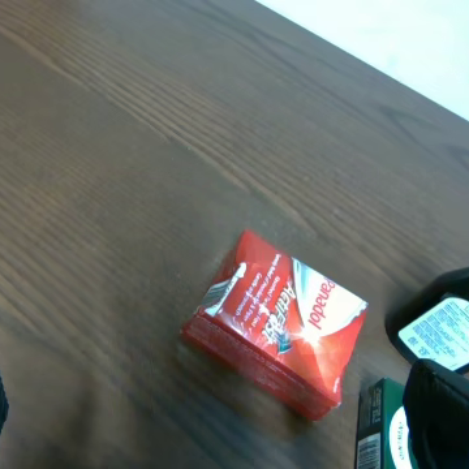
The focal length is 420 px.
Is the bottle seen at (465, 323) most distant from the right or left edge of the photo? left
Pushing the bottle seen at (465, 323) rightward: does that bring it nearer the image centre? no
